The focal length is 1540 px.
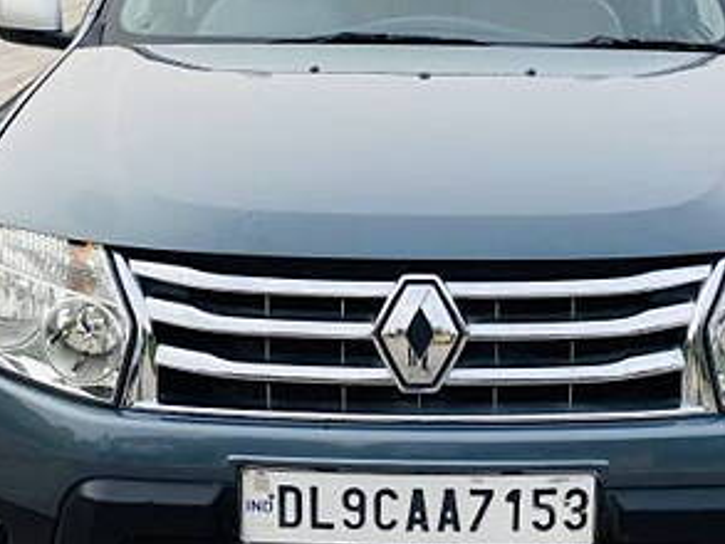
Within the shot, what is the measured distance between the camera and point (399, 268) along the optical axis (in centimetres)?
247

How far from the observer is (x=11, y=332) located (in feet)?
8.68

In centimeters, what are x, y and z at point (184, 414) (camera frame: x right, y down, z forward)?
(-29, 23, 250)

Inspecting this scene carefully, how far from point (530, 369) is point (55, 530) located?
32.4 inches

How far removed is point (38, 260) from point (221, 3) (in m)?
1.37

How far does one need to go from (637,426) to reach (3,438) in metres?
1.04

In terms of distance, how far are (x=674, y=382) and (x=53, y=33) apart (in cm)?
210

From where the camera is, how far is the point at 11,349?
2641mm

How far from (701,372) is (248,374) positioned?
74 cm

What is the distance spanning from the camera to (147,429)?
2491 mm

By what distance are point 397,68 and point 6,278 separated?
3.51 ft

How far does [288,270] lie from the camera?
2493mm

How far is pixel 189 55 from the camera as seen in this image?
138 inches

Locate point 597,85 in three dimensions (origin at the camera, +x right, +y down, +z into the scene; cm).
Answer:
(50, -40, 324)

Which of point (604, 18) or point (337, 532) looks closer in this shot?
point (337, 532)

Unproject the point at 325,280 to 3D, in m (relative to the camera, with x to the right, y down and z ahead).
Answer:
(-0.06, 0.01, 2.49)

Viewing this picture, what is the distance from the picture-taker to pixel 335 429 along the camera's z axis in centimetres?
247

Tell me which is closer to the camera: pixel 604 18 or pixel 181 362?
pixel 181 362

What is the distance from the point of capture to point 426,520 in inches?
97.0

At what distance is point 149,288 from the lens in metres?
2.54

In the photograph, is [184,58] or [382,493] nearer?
[382,493]
